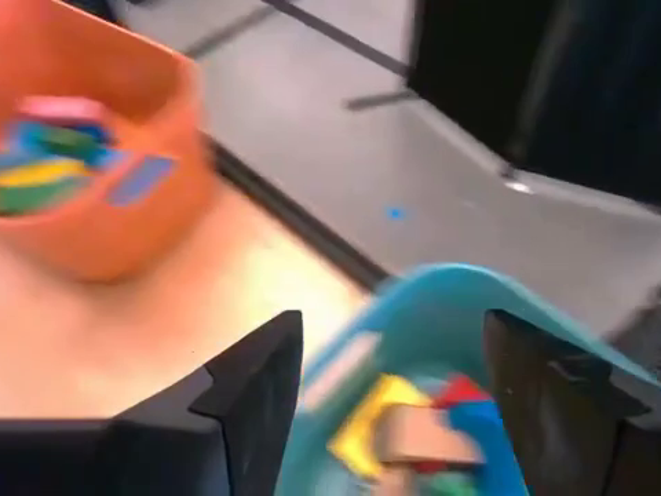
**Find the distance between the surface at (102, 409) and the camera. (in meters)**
Around 0.331 m.

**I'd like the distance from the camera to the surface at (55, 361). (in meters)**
Around 0.354 m.

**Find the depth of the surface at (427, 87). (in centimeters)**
Around 156.3 cm.

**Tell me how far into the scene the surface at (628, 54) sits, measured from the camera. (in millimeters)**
Around 975 mm.

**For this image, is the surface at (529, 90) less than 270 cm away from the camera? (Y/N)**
Y.

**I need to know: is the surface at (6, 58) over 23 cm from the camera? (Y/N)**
Y.

